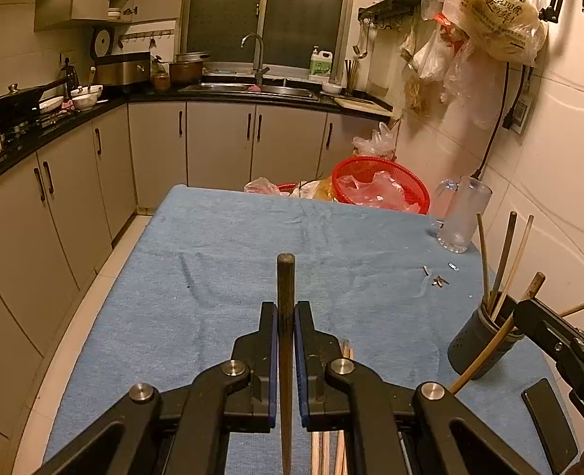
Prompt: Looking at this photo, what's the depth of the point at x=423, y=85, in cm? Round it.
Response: 98

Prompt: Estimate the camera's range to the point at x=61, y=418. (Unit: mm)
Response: 194

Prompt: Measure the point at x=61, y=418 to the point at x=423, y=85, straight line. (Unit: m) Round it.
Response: 1.36

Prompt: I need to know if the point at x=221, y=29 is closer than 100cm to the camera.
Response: no

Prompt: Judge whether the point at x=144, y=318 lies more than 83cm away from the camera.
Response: no

